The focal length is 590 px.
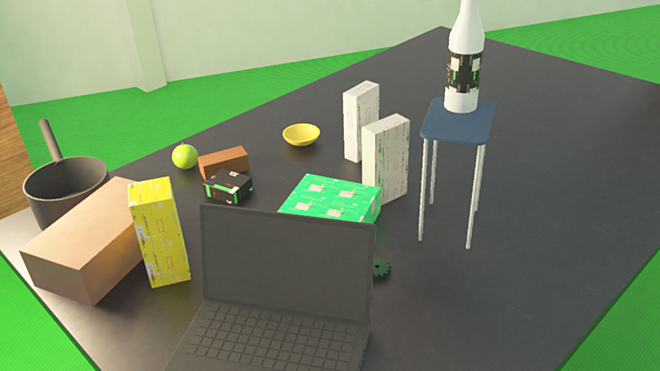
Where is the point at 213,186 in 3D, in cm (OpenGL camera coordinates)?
(-26.0, -0.2, -132.0)

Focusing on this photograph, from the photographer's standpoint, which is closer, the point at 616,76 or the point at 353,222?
the point at 353,222

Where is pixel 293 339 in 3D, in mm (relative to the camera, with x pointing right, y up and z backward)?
(-60, -253, -973)

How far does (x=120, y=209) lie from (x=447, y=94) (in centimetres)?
66.7

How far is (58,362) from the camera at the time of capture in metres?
1.809

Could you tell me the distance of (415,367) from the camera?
0.934m

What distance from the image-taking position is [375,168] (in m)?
1.223

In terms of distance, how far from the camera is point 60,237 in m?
1.095

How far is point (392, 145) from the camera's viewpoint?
1225mm

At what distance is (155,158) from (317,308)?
2.286ft

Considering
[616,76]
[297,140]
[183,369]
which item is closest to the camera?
[183,369]

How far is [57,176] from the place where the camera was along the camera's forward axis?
1.329m

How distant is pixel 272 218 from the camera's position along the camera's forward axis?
973 mm

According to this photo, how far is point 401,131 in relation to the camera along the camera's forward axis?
4.009 ft

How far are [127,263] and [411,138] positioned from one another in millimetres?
765

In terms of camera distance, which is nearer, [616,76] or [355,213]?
[355,213]

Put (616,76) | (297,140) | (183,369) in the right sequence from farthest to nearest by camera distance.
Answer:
(616,76) > (297,140) > (183,369)

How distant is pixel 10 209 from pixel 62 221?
138.8 cm

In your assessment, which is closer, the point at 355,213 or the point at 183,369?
the point at 183,369

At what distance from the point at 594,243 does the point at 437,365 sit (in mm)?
448

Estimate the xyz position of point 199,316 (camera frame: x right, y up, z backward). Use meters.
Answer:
(-0.225, -0.226, -1.026)

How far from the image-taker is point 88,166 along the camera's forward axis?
1.337 m

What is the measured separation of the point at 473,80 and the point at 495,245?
1.082ft
